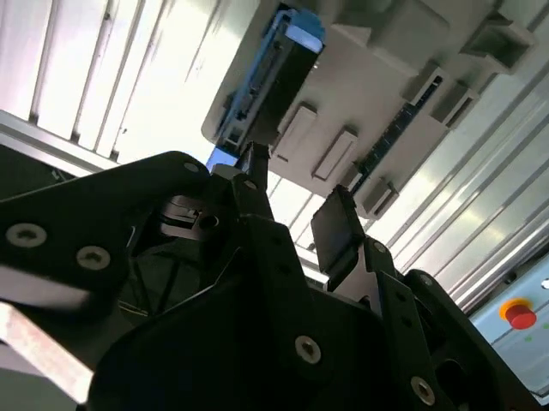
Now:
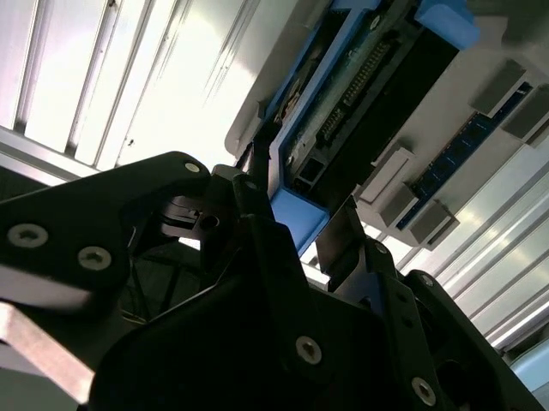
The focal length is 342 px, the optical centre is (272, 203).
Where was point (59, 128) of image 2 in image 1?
[65, 119]
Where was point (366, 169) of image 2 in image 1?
[274, 133]
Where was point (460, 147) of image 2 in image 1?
[394, 130]
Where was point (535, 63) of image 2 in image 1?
[386, 60]
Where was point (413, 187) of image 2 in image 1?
[361, 165]
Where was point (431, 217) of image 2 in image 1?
[377, 192]
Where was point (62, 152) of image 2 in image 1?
[68, 139]
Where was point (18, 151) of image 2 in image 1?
[31, 138]
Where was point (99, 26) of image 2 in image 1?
[97, 35]
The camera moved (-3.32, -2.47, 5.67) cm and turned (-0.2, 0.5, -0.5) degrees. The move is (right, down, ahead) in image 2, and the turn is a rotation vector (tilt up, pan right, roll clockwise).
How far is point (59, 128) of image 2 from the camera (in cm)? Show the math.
Same point in image 1: (65, 119)
Lens distortion: small
Without the rotation = (65, 119) rotated by (0.2, -0.5, 0.5) degrees = (61, 115)
Shift in y = 115 - 128 = -13 px
Pixels from centre = 115 - 203 = -88 px
Depth = (focal length × move down - pixels from centre × move ahead) / shift = (342 × (-2.47) - (-88) × 5.67) / (-13) = (-844.74 - (-498.96)) / (-13) = -345.78 / (-13) = 26.6 cm
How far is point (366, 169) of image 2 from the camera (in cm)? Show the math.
Same point in image 1: (274, 133)
Lens distortion: small
Without the rotation = (274, 133) rotated by (0.2, -0.5, 0.5) degrees = (272, 132)
Shift in x = 272 - 366 = -94 px
Pixels from centre = 272 - 272 = 0 px
Depth = (focal length × move right - pixels from centre × move ahead) / shift = (342 × (-3.32) - 0 × 5.67) / (-94) = (-1135.44 - 0) / (-94) = -1135.44 / (-94) = 12.1 cm
